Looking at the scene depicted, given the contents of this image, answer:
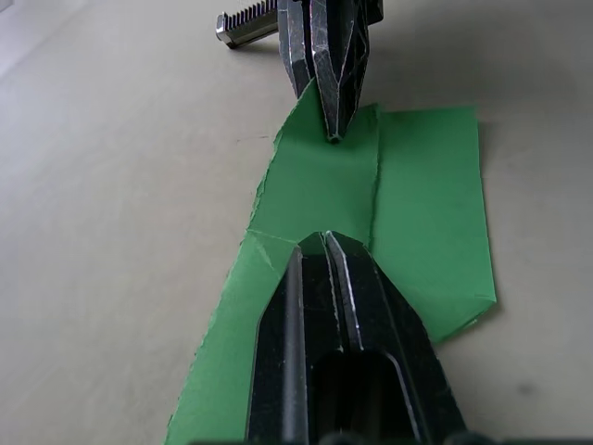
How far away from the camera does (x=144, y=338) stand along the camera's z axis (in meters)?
0.095

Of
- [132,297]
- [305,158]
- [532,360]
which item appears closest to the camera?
[532,360]

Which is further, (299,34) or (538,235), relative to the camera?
(299,34)

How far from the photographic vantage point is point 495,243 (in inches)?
4.07

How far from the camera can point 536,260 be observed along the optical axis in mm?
98

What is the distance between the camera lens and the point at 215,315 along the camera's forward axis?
0.318 ft

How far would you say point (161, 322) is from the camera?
9.7 centimetres

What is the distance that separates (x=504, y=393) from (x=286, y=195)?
0.079 meters

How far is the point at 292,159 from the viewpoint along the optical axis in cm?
12.8

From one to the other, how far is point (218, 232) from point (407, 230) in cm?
5.8

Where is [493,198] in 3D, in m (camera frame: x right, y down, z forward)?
(0.062, -0.007, 0.114)

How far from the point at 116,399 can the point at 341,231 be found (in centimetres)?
7.2

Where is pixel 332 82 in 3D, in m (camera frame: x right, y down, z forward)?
(0.013, -0.049, 0.127)

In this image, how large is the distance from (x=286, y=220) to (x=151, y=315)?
0.154ft

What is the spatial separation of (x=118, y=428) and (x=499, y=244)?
109 mm

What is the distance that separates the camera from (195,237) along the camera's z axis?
0.114 m

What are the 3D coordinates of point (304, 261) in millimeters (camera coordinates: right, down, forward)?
(2, 8, 78)

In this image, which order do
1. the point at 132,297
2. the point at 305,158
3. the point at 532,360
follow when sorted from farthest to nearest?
1. the point at 305,158
2. the point at 132,297
3. the point at 532,360

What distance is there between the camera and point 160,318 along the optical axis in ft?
0.321

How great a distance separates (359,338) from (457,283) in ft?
0.165

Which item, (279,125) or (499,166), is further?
(279,125)

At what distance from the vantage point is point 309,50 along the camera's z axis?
0.438 ft
